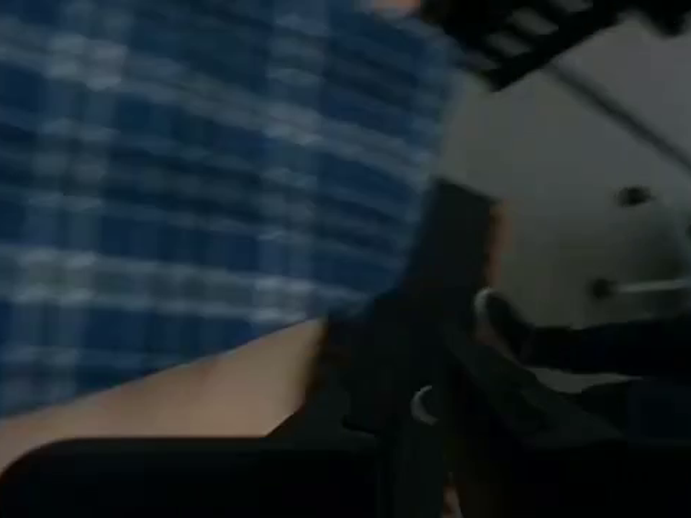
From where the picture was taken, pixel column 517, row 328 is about 1258 mm away.
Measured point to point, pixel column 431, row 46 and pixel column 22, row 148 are 271 mm apart.
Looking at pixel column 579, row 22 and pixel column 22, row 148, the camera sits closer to pixel column 22, row 148.
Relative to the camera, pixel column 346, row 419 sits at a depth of 63 mm.
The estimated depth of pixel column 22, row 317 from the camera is 232 mm.
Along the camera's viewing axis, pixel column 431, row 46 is 349 mm out.
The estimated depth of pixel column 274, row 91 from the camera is 305 mm.
